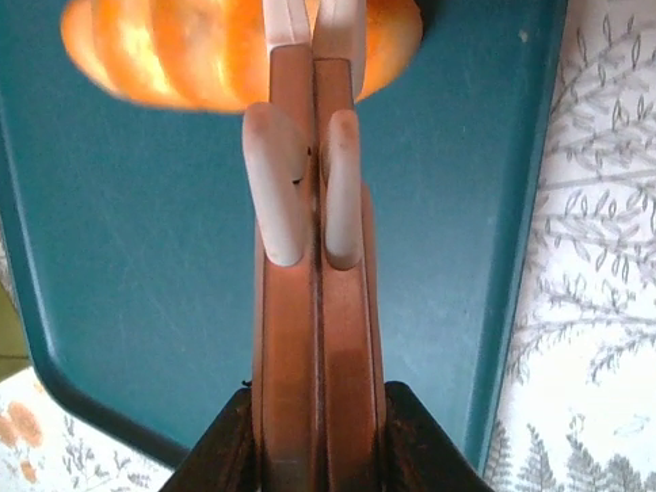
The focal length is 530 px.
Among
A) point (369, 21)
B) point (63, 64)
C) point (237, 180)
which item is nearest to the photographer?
point (369, 21)

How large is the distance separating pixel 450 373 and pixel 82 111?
194mm

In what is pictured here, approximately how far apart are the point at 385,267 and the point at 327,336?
0.354 ft

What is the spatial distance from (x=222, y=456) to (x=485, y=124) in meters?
0.125

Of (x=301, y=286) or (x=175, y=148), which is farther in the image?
(x=175, y=148)

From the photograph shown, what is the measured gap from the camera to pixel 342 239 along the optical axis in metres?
0.084

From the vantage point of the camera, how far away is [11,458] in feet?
1.367

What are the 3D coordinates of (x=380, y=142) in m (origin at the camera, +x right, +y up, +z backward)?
(0.017, 0.034, -0.173)

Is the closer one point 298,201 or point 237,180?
point 298,201

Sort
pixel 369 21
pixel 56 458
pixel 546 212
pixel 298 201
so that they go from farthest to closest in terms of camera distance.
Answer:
pixel 56 458 > pixel 546 212 > pixel 369 21 > pixel 298 201

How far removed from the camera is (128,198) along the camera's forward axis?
0.781 ft

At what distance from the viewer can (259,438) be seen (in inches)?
3.07

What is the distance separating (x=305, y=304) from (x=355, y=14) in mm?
61

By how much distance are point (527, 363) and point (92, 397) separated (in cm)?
25.6

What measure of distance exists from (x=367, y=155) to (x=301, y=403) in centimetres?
11.3

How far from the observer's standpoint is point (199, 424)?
0.270 m

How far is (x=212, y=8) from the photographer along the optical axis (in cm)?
14.5

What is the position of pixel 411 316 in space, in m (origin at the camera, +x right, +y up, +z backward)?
(0.029, -0.025, -0.190)

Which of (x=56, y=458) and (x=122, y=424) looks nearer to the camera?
(x=122, y=424)

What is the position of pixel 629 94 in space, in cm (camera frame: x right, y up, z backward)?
(8.0, 4.0, -14.1)

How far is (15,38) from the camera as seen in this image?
242 mm

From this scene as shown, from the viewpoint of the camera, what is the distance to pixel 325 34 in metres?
0.103

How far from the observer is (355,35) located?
0.345ft
